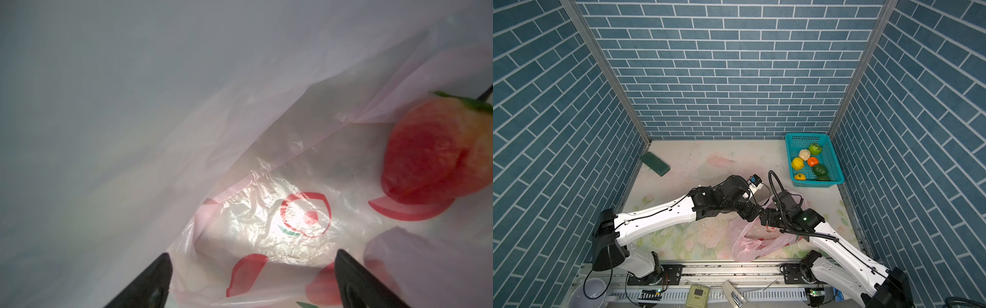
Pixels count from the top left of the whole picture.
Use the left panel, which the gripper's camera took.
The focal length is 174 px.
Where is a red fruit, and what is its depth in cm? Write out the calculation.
Location: (432, 155)
Edge pixels: (435, 203), (443, 93)
Size in pixels = √((443 − 435)² + (203 − 93)²) = 110 px
True size ≈ 8.1 cm
Distance = focal length × true size / size in pixels = 174 × 8.1 / 110 = 12.8 cm
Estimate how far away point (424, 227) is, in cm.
14.2
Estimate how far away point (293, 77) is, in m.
0.18
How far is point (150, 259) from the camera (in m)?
0.26
